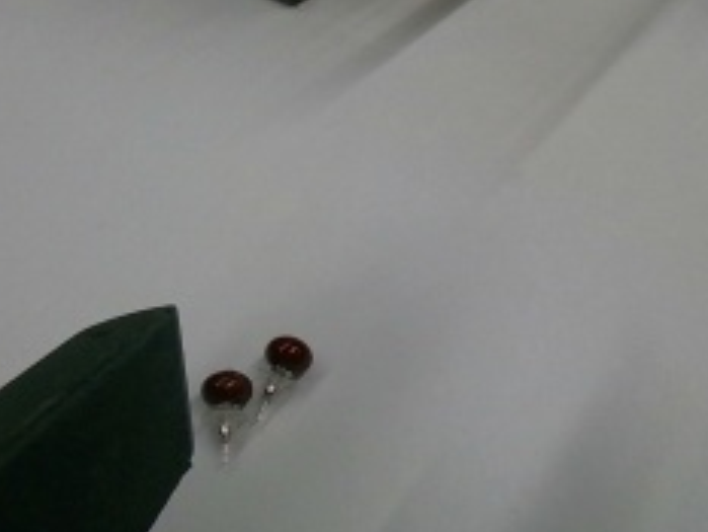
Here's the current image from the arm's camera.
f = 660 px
- Length of the straight line joining the spot at (676, 247) and the spot at (563, 211)? In cm, please.
- 3.7 cm
- Length of the straight line joining the spot at (262, 384) and the spot at (615, 329)? In cm, please.
- 9.6 cm
- Length of the straight line joining the spot at (34, 68) and the spot at (192, 177)? In cm, please.
- 8.1 cm
- what depth is the spot at (676, 247) at
In cm, please.
- 19.3 cm
- Given the spot at (34, 68) and the spot at (98, 414), return the one farther from the camera.
- The spot at (34, 68)
- distance camera the spot at (192, 177)
In cm, please.
- 21.6 cm
- Is the spot at (615, 329) farther from the camera than the spot at (563, 211)? True or false?
- False
